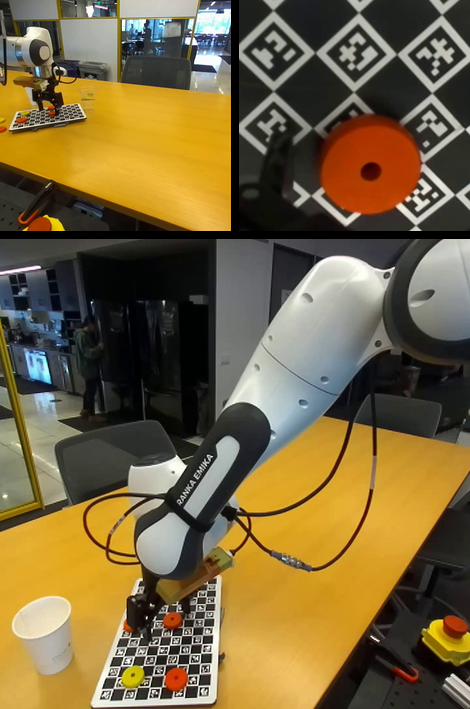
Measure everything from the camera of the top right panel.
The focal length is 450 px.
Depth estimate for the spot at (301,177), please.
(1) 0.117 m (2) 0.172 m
2
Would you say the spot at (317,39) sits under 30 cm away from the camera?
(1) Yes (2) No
1
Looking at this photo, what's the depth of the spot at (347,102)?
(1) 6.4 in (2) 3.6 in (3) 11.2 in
1
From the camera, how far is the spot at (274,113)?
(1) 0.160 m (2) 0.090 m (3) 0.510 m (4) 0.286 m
1
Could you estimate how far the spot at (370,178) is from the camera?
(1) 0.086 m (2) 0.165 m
2
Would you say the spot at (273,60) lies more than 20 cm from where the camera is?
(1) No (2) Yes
1
